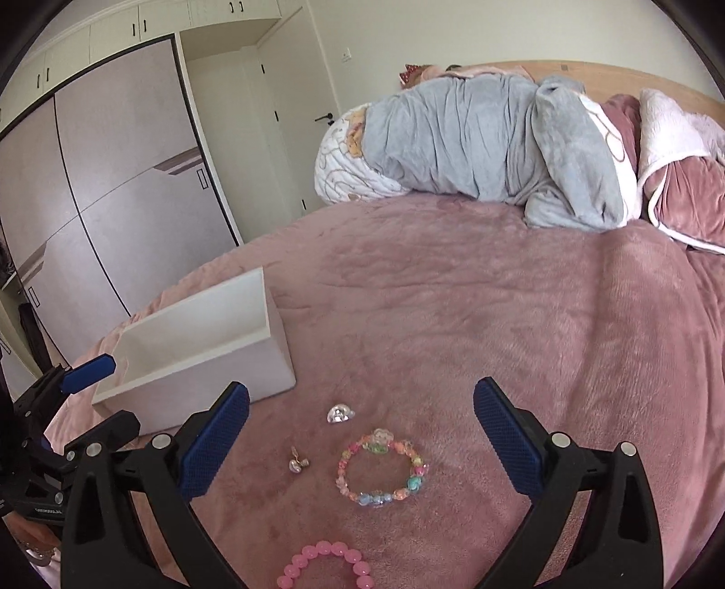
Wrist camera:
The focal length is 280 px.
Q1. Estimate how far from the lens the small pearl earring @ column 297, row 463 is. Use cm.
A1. about 22.4 cm

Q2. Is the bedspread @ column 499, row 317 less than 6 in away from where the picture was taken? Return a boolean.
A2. false

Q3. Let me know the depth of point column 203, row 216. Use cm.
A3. about 155.6 cm

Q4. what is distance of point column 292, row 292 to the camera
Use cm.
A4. about 52.4 cm

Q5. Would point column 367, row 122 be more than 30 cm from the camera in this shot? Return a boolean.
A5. true

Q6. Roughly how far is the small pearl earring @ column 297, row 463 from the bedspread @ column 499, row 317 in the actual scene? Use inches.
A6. about 10.9 in

